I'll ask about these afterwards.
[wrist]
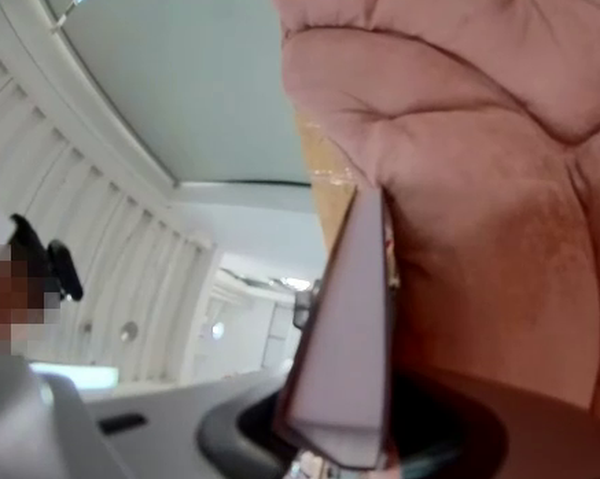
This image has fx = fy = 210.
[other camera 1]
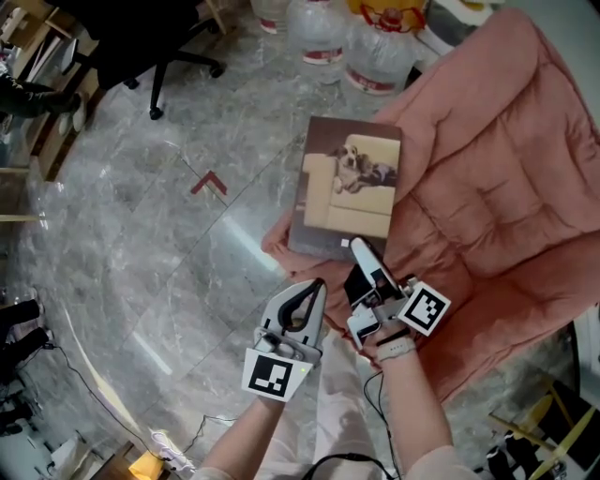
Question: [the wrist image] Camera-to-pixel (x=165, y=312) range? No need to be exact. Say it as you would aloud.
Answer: Two hundred thirty-nine centimetres.

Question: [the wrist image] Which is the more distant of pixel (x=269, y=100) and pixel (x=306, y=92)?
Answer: Pixel (x=269, y=100).

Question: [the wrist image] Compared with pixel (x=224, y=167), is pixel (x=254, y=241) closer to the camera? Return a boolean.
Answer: False

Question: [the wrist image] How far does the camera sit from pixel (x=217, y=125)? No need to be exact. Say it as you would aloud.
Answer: One hundred twenty-eight centimetres.

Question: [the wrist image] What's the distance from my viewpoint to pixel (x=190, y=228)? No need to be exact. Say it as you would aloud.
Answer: Two hundred forty-eight centimetres.

